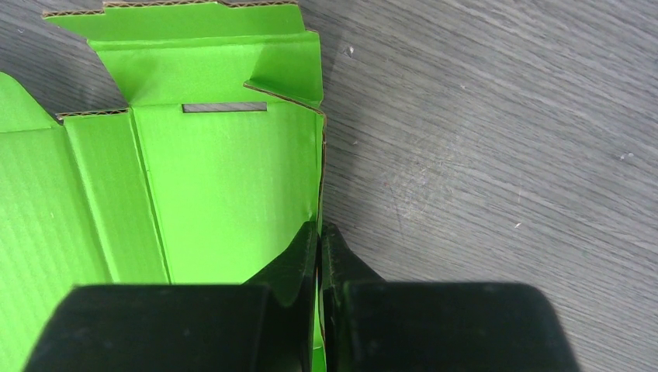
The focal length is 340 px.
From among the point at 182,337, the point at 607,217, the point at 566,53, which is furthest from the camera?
the point at 607,217

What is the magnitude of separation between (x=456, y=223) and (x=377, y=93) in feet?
0.22

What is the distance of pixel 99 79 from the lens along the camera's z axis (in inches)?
5.28

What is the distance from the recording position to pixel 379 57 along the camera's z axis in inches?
4.93

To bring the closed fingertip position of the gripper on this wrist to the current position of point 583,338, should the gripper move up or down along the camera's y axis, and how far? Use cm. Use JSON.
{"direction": "down", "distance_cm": 5.6}

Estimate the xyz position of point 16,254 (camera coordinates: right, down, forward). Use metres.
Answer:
(-0.118, 0.025, 0.127)

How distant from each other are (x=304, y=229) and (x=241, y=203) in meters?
0.03

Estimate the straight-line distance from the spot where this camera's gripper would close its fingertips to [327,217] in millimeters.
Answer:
7

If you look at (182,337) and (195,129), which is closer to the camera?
(182,337)

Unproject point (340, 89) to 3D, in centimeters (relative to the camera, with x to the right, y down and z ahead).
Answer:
(0.6, -3.9, 13.0)

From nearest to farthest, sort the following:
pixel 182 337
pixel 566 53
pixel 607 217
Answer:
pixel 182 337
pixel 566 53
pixel 607 217

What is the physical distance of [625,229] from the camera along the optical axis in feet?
0.47

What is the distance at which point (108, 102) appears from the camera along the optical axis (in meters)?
0.14

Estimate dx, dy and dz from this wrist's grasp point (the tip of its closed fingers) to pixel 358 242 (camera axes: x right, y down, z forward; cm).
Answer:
(1.8, 0.6, 0.4)

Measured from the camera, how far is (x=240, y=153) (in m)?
0.14

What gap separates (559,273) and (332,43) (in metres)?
0.14

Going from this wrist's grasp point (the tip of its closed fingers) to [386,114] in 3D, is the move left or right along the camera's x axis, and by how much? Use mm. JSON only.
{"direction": "right", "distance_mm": 27}

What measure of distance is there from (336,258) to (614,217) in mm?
128

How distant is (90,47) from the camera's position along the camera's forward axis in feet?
0.43

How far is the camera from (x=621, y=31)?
117 millimetres

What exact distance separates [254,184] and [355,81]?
0.06 meters

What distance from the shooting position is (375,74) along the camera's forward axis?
0.417 feet

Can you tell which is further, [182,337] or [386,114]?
[386,114]

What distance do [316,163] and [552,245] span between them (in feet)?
0.36

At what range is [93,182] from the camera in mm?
135

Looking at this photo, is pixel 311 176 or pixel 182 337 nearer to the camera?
pixel 182 337

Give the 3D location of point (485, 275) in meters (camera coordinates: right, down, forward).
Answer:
(0.075, 0.040, 0.156)
